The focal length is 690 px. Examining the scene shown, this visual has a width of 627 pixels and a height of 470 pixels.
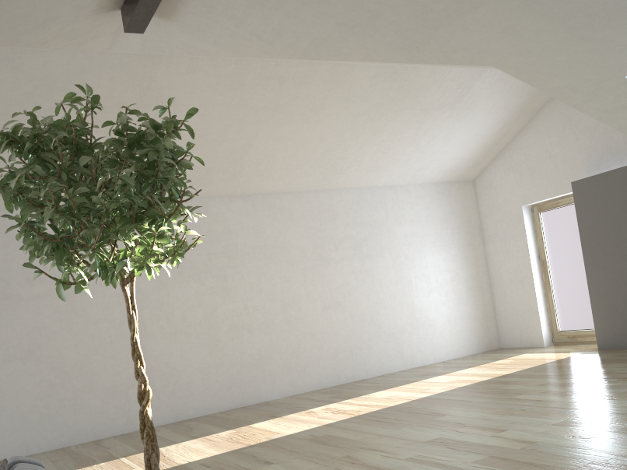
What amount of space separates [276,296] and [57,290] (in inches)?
271

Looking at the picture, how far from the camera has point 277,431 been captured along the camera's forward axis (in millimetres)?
6609

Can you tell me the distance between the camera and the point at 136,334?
100 inches

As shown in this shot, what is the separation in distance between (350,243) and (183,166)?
755cm

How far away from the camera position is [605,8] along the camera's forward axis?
4494 millimetres

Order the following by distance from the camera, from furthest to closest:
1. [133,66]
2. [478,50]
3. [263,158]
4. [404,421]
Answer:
[263,158]
[133,66]
[404,421]
[478,50]

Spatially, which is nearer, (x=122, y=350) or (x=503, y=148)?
(x=122, y=350)

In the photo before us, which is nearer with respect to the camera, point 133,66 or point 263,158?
point 133,66

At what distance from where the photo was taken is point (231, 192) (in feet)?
30.4

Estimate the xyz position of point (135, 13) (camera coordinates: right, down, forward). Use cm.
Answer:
(-130, -162, 535)

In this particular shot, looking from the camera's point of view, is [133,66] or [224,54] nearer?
[224,54]

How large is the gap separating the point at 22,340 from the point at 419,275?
553 centimetres

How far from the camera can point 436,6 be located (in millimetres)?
4858

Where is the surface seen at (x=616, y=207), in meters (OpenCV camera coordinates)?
(3.77, -0.35, 8.41)

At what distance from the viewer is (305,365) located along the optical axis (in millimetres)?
9401

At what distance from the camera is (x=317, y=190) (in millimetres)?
9925

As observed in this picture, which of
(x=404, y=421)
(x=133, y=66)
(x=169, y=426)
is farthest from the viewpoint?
(x=169, y=426)

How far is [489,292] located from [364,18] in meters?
6.83

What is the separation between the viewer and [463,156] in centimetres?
1038

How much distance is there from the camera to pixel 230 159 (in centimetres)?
858

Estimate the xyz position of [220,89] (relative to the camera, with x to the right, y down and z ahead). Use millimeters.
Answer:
(-957, -1497, 7419)

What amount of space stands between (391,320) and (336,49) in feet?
17.5

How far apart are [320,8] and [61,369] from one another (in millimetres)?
5215
